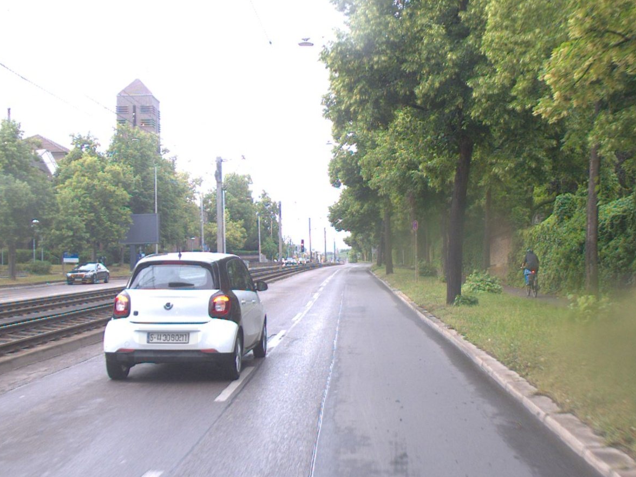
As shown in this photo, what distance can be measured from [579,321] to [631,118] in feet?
11.5

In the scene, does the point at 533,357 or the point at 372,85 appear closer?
the point at 533,357

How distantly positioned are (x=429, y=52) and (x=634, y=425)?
45.5 ft

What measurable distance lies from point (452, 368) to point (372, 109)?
10.6 m

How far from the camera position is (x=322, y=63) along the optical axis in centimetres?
2200

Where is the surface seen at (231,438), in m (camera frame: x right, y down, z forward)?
(-0.71, 1.58, 7.30)

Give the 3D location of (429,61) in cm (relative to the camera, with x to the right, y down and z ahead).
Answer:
(252, -382, 1968)

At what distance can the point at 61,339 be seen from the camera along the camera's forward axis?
1653cm

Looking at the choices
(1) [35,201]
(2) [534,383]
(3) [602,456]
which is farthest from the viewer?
(1) [35,201]

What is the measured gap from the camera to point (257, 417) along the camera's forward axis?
8288 mm

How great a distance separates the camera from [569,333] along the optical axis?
44.3ft

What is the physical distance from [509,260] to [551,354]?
28643 millimetres

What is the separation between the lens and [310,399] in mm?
9424

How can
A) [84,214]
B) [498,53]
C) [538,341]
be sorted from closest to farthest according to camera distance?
[538,341] → [498,53] → [84,214]

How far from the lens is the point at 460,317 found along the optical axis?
18254 mm

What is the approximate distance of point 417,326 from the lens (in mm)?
19133

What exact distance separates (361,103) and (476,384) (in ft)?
37.0

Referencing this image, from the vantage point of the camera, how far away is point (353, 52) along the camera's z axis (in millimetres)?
20224

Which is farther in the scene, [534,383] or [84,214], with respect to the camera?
[84,214]

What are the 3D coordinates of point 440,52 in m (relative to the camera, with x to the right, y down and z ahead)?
(2.76, -3.99, 19.55)

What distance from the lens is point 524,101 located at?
1674cm

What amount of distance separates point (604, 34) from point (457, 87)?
828cm
